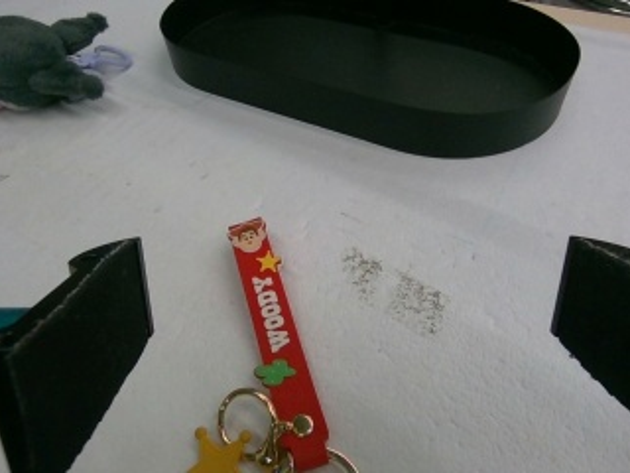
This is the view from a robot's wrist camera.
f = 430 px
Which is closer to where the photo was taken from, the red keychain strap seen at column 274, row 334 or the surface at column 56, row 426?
The surface at column 56, row 426.
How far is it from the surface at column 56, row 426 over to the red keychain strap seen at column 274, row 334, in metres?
Looks like 0.108 metres.
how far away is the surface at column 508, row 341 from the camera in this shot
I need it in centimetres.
I'd estimate 16.8 centimetres.
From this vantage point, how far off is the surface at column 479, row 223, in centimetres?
Its depth is about 21.0 centimetres.
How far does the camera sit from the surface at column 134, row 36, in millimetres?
About 367 millimetres from the camera.
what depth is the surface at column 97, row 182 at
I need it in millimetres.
The depth is 241 millimetres.
